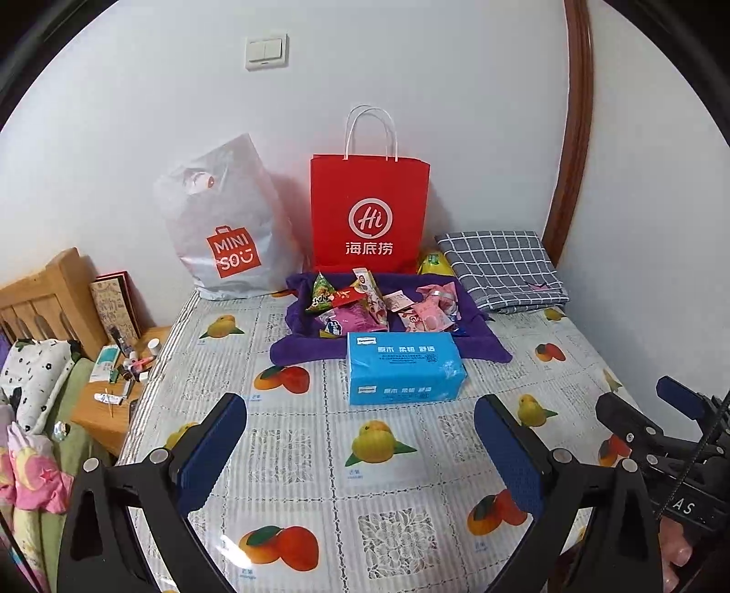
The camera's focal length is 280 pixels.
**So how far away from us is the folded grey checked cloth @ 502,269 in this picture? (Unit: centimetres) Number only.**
62.2

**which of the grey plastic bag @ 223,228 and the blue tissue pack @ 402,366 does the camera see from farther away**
grey plastic bag

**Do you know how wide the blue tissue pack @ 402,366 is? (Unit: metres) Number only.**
0.100

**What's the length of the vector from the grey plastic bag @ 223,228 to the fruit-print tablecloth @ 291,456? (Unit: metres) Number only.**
0.396

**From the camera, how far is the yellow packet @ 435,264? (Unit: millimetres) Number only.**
614

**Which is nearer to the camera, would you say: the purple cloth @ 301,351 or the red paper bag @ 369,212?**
purple cloth

